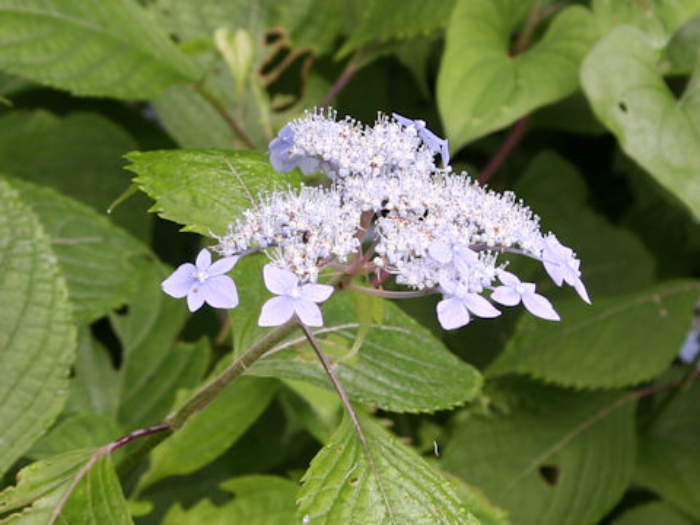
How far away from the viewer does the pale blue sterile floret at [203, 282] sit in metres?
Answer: roughly 0.387 m
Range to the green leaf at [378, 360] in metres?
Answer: roughly 0.482 m
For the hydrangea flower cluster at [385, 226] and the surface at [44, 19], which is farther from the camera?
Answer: the surface at [44, 19]
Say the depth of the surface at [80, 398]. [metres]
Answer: roughly 0.598 m
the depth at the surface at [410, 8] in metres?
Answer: roughly 0.663 m
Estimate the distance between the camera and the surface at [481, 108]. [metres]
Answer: roughly 0.601 m
